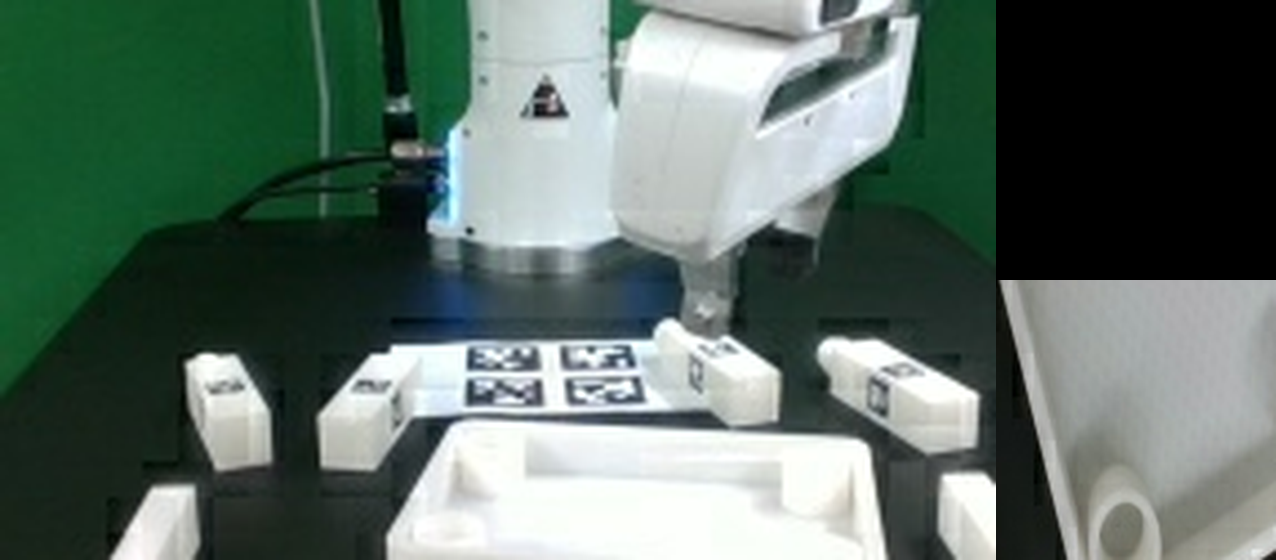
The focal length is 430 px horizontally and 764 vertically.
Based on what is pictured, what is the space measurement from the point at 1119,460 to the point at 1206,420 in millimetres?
45

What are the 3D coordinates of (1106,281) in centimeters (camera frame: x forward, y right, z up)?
(20.9, -1.5, 3.8)

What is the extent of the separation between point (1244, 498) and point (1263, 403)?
2.9 centimetres

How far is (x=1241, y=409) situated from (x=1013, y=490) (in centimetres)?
11.8

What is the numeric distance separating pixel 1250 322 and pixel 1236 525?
0.057m

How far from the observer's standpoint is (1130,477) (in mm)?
209

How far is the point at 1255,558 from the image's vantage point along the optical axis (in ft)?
0.674

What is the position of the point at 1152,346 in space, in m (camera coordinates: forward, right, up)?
(0.215, 0.008, 0.021)

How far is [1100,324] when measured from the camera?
210 mm

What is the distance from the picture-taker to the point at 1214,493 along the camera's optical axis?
0.749ft

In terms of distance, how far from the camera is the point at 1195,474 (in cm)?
22.6

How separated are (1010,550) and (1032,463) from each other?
0.094 ft

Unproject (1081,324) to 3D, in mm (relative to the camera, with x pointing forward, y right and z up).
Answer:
(209, -27, 26)

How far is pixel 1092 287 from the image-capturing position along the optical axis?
0.208 metres

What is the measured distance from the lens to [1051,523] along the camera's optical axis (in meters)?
0.219

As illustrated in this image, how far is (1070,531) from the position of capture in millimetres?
191

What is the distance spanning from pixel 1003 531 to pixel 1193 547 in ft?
0.318

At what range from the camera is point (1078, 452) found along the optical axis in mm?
215
